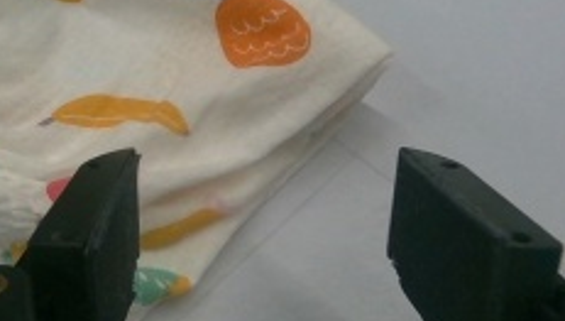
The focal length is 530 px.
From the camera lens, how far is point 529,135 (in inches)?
7.12

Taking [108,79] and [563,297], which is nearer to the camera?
[563,297]

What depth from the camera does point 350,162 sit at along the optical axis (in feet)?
0.571

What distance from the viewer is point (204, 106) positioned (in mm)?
151

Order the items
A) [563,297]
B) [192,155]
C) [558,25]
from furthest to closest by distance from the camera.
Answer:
[558,25] > [192,155] > [563,297]

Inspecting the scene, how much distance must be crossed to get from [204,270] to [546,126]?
0.392 feet

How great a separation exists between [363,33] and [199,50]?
0.050 meters

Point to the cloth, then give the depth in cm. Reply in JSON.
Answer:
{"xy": [165, 60], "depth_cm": 16.0}

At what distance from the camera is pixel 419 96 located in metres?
0.189

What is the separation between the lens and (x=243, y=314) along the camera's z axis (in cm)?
14.7

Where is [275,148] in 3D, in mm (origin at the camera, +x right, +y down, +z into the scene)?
(-3, -4, 158)

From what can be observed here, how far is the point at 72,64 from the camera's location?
161 mm

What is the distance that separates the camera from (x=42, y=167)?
0.440 feet

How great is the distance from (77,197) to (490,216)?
0.060 metres

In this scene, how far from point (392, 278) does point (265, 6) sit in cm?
8.8

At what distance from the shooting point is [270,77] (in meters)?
0.155

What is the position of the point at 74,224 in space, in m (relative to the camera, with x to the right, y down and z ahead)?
(-0.028, 0.009, 0.069)
